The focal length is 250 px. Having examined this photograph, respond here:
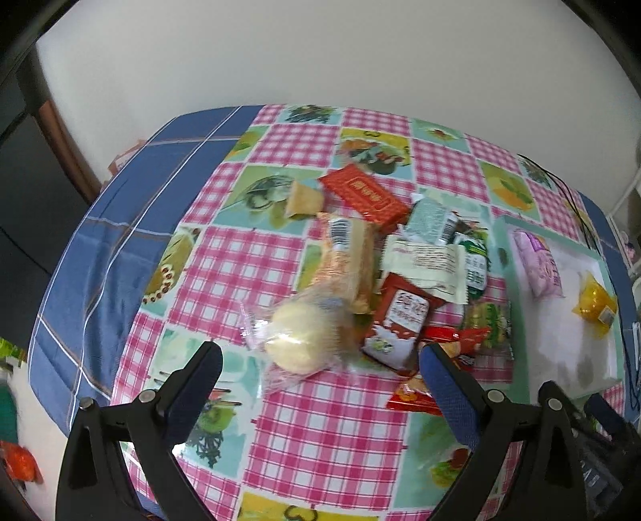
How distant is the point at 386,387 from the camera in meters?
0.189

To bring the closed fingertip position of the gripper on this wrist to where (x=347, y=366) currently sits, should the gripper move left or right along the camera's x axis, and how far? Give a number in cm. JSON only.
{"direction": "right", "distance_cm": 2.4}

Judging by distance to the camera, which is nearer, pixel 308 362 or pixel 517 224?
pixel 308 362

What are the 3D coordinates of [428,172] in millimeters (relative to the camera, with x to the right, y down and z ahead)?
(161, -152, 315)

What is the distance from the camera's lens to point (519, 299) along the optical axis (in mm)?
193

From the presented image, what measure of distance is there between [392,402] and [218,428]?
15.1 cm

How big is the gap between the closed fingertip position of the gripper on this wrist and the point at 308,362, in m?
0.049

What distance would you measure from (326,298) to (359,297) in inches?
1.22

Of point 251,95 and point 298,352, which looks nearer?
point 298,352

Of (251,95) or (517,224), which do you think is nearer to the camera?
(517,224)

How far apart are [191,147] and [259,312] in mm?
376

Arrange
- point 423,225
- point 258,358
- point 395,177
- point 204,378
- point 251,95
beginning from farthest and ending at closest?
point 251,95 → point 395,177 → point 423,225 → point 258,358 → point 204,378

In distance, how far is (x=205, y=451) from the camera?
0.159 meters

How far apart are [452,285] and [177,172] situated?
0.427 m

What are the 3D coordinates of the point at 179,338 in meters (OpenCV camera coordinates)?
(-0.139, 0.063, 0.211)

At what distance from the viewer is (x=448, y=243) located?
0.759ft

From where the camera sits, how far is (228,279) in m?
0.242

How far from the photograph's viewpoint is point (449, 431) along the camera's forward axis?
163 millimetres

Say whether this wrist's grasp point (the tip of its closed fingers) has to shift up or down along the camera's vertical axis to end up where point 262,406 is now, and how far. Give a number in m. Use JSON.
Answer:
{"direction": "down", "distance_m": 0.076}

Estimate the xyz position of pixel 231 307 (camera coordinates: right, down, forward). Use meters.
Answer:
(-0.085, 0.032, 0.227)

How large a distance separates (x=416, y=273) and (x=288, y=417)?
170 mm

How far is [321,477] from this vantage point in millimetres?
149

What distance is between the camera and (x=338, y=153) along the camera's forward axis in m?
0.333

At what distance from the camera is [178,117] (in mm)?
469

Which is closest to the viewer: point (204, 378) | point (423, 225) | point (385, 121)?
point (204, 378)

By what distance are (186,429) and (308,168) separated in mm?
328

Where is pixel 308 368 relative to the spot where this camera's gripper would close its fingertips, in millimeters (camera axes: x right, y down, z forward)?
(-8, 34, 42)
